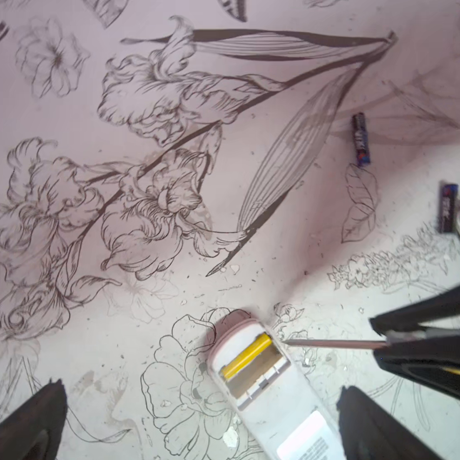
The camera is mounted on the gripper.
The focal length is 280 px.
Prompt: How far must the end effector travel sideways and vertically to aim directly at the black battery?
Options: right 0.141 m, down 0.054 m | left 0.141 m, down 0.054 m | left 0.141 m, up 0.054 m | right 0.141 m, up 0.054 m
Response: right 0.141 m, up 0.054 m

Prompt: Please estimate how far the black battery lies ahead of the gripper tips along its pointing axis.
Options: 0.057 m | 0.188 m | 0.104 m
Response: 0.188 m

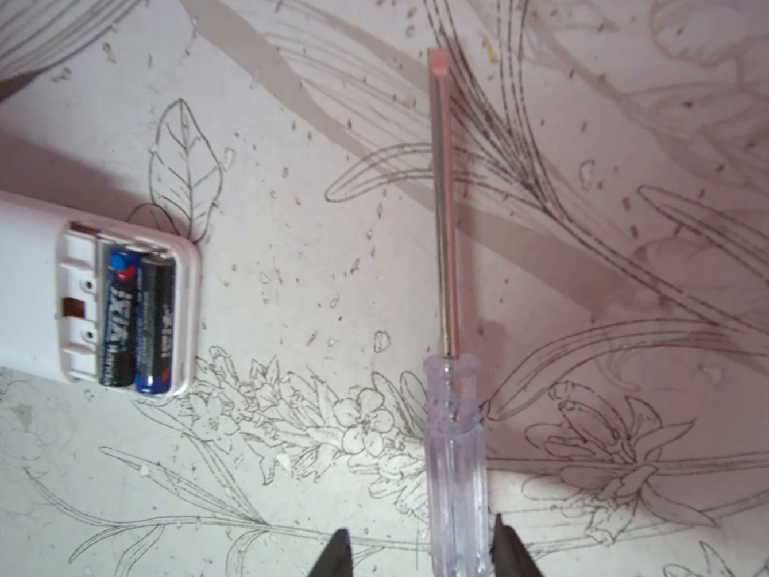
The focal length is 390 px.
Prompt: How far must the end effector travel sideways and vertically to aim directly at the batteries at <136, 319>?
Options: right 0.090 m, down 0.034 m | left 0.090 m, up 0.034 m | left 0.090 m, down 0.034 m | right 0.090 m, up 0.034 m
Response: left 0.090 m, up 0.034 m

Prompt: Please estimate how far the screwdriver at <455, 472> lies ahead of the gripper tips along its pointing axis.
Options: 0.023 m | 0.045 m
Response: 0.023 m

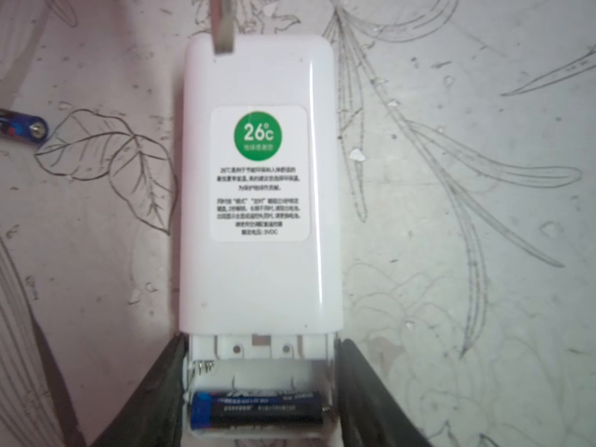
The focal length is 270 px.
Prompt: How far must the end effector travel sideways and vertically to aim directly at the white remote control at <257, 184>?
Options: left 0.000 m, down 0.054 m | left 0.000 m, up 0.054 m
Response: left 0.000 m, up 0.054 m

Prompt: Please estimate how far the white remote control at <257, 184> lies ahead of the gripper tips along its pointing axis.
Response: 0.019 m

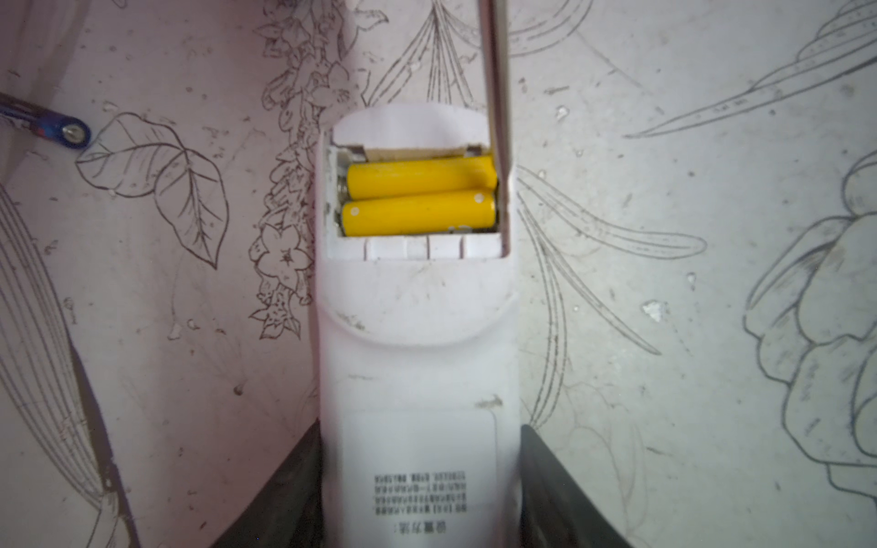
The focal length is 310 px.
Prompt: How far must the end effector travel sideways and vertically to aim directly at the white plastic remote at <412, 379>?
Options: left 0.001 m, down 0.027 m | left 0.001 m, up 0.027 m
Response: left 0.001 m, up 0.027 m

